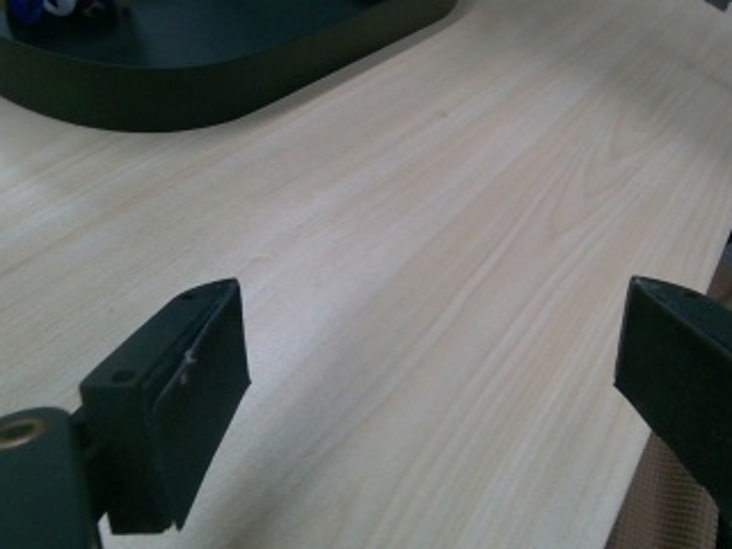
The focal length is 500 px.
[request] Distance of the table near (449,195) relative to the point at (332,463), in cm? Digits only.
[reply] 12.4
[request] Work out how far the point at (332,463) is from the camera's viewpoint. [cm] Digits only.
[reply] 14.6
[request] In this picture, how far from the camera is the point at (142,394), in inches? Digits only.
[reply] 2.5
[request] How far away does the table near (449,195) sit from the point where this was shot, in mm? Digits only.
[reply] 218
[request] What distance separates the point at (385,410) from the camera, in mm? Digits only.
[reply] 159
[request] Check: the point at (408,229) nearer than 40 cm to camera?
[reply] yes
